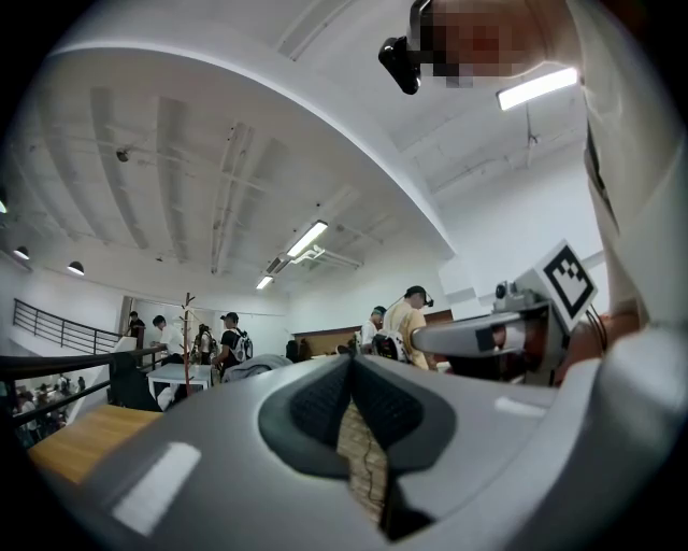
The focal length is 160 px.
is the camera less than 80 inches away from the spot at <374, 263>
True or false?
False
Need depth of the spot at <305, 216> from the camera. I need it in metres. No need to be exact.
Estimated at 3.01 metres.
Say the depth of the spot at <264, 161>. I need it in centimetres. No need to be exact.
184 centimetres or so.
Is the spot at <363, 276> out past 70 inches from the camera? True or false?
True
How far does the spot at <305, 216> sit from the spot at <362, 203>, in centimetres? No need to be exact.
Close to 114 centimetres.
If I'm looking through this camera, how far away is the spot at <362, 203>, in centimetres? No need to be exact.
It's 266 centimetres away.
